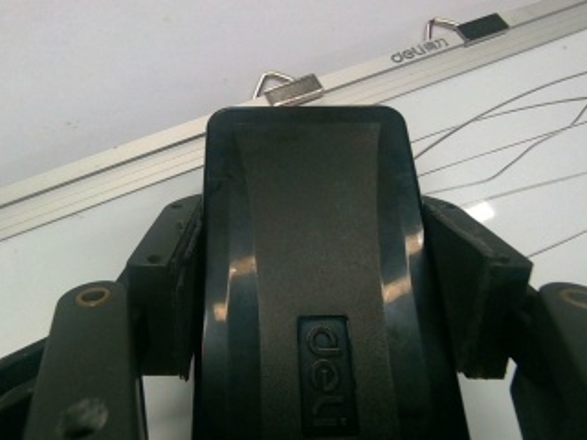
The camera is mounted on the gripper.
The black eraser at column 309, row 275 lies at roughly 3 inches from the camera.
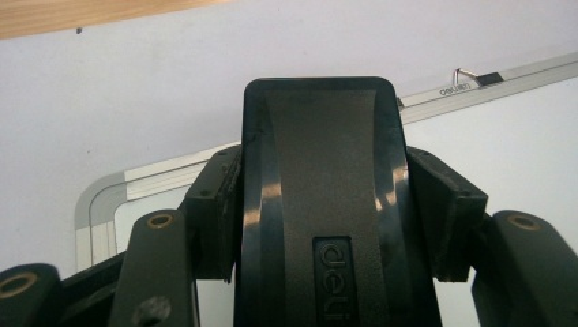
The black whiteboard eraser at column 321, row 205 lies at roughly 3 inches from the camera.
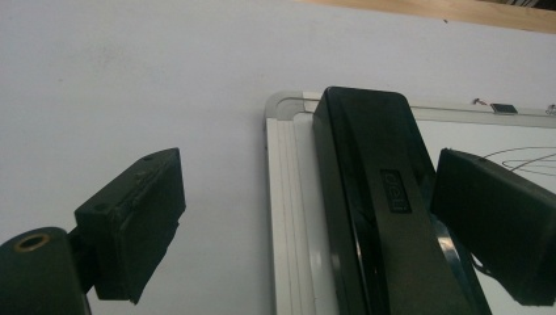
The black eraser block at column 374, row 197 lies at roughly 5 inches from the camera.
